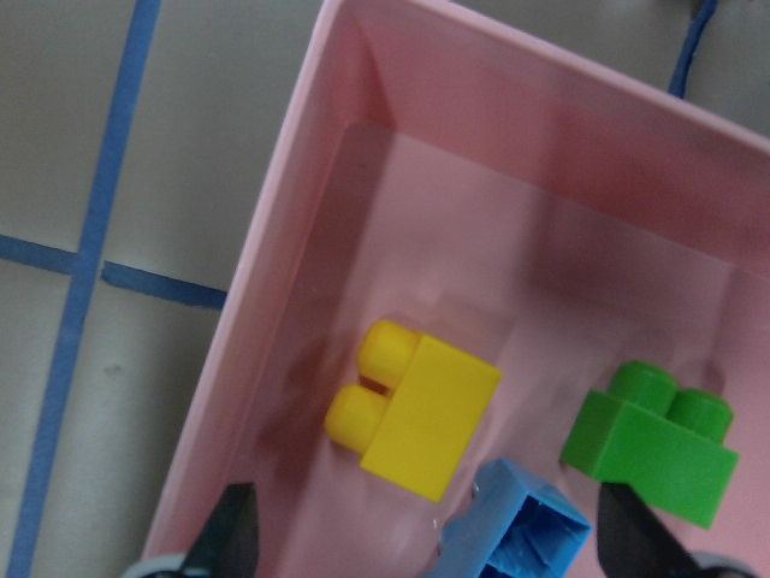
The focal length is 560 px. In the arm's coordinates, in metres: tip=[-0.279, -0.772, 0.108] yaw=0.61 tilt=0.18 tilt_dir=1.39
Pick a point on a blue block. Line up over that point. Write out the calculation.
Blue block: at (521, 532)
Where the gripper would land: (396, 430)
Offset right in the image ≈ 0.055 m
Offset up in the image ≈ -0.048 m
Image right, in the arm's axes = (cos(yaw), sin(yaw)) = (cos(0.61), sin(0.61)) = (0.820, 0.573)
Image up, in the arm's axes = (-sin(yaw), cos(yaw)) = (-0.573, 0.820)
Move = offset right × image right + offset up × image up = 0.055 × (0.820, 0.573) + (-0.048) × (-0.573, 0.820) = (0.073, -0.008) m
Target = tip + move = (-0.279, -0.772) + (0.073, -0.008) = (-0.206, -0.780) m
Distance to move = √(0.073² + (-0.008)²) = 0.073 m
Lined up before moving (within 0.02 m)? 0.073 ≥ 0.02, so no
